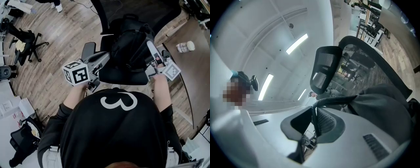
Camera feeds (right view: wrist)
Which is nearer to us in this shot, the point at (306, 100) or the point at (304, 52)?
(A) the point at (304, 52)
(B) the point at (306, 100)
A
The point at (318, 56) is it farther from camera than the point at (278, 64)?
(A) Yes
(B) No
B
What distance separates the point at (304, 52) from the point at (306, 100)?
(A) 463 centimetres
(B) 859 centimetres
A
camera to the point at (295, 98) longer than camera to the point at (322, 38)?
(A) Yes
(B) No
A
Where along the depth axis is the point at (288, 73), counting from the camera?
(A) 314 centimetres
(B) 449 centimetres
A
